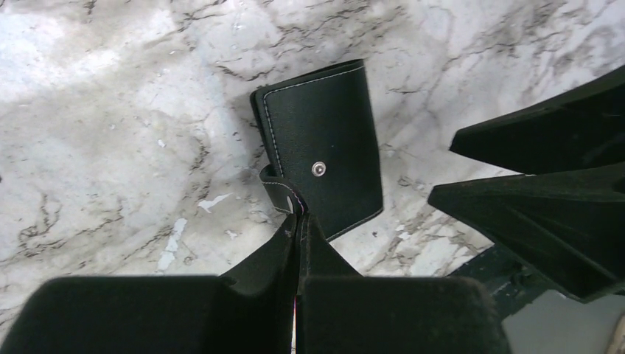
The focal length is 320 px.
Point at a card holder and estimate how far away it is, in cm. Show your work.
Position in the image: (320, 177)
Endpoints: (304, 75), (332, 238)
Size in pixels = sqrt((332 - 304)^2 + (238 - 75)^2) = 165 px
Actual size ≈ 10.3 cm
Distance = focal length * actual size / size in pixels = 320 * 10.3 / 165 = 20.0 cm
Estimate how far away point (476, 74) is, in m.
0.25
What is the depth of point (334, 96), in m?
0.18
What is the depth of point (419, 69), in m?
0.22
